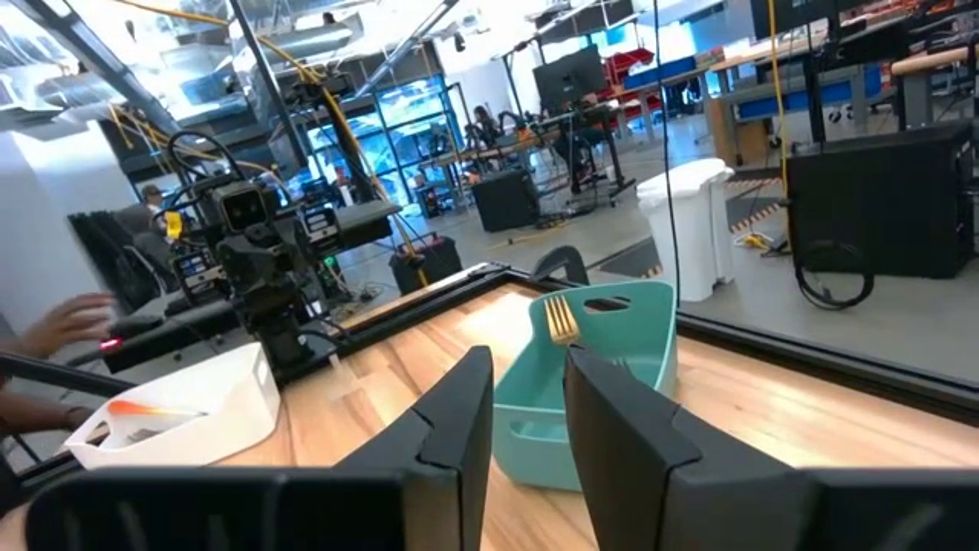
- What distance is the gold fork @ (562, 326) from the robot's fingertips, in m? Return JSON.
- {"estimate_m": 0.377}
